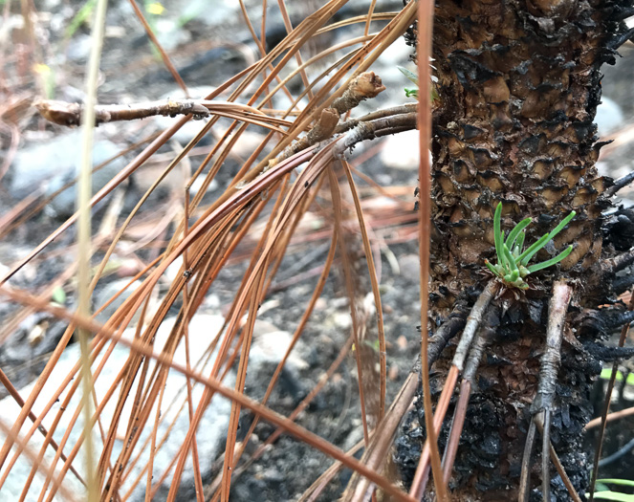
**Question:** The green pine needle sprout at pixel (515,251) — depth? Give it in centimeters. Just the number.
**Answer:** 18.7

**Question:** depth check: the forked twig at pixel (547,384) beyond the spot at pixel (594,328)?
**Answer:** No

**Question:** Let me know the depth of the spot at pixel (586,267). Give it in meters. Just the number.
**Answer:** 0.202

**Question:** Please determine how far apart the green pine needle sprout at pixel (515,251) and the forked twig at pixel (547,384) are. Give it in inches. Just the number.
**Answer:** 1.3

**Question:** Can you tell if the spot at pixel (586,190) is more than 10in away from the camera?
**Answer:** No

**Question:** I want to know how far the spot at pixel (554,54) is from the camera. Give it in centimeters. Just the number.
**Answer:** 18.0

